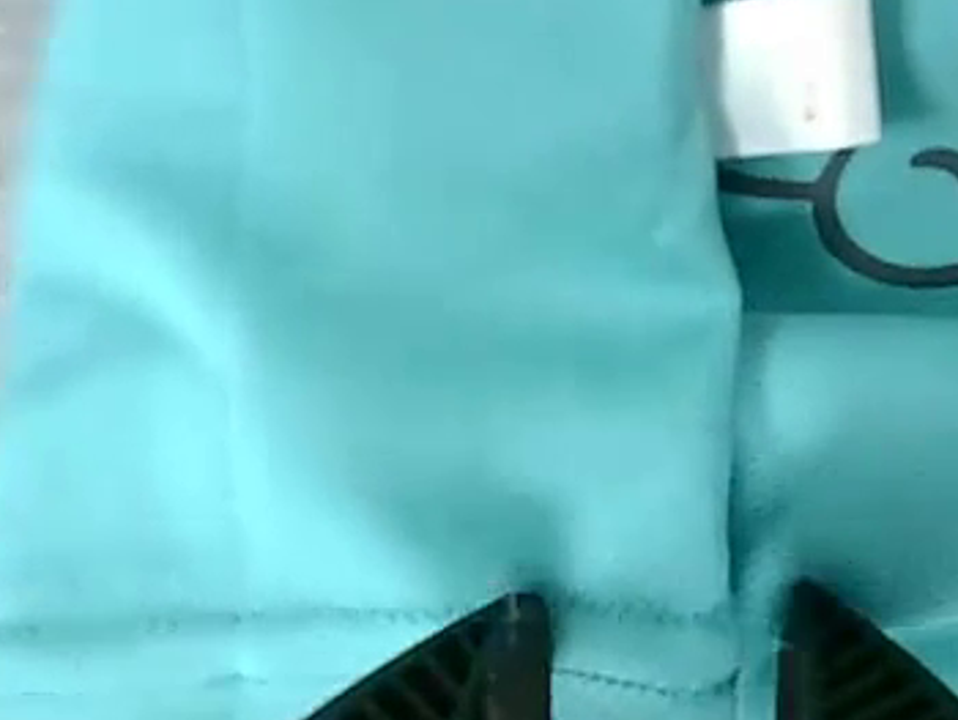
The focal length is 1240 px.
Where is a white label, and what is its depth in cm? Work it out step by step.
Position in the image: (792, 69)
Opposite edges: (710, 79), (873, 63)
Size in the image = sqrt((873 - 710)^2 + (79 - 63)^2) = 164 px
Physical size: about 1.5 cm
Distance from the camera = focal length * physical size / size in the image = 1240 * 1.5 / 164 = 11.3 cm
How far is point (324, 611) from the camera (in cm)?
13.9
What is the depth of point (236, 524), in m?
0.137
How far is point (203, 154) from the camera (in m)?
0.123
